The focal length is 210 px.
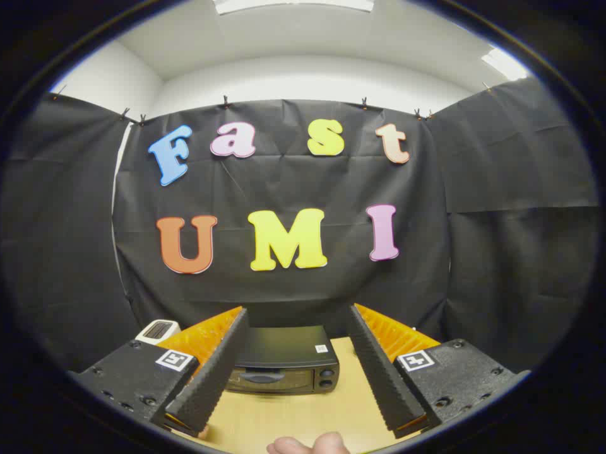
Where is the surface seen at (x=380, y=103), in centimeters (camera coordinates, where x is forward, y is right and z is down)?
(117.2, 56.3, -104.6)

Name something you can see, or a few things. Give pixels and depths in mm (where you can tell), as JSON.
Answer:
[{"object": "toaster oven", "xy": [285, 360], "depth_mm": 412}, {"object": "small white appliance", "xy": [158, 330], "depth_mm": 516}, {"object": "pale wooden worktop", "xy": [295, 420]}]

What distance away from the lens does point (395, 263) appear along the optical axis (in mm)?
979

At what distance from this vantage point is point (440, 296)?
3.137 feet

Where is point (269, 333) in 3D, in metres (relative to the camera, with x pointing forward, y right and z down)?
(0.552, -0.102, 0.377)

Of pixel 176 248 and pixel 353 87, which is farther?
pixel 353 87

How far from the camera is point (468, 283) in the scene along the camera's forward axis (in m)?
0.814

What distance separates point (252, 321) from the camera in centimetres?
83.8

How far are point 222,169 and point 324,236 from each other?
0.633 meters

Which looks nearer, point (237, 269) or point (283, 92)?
point (237, 269)

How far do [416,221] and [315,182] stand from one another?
602 millimetres

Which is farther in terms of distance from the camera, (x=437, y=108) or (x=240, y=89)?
(x=437, y=108)

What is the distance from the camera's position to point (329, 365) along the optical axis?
386 millimetres

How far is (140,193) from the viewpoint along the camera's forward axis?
0.843 metres

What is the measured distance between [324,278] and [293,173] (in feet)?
1.952

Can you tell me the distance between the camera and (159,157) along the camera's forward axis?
0.892m

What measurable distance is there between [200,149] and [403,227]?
118.0cm

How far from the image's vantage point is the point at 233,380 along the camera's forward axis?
35.3cm
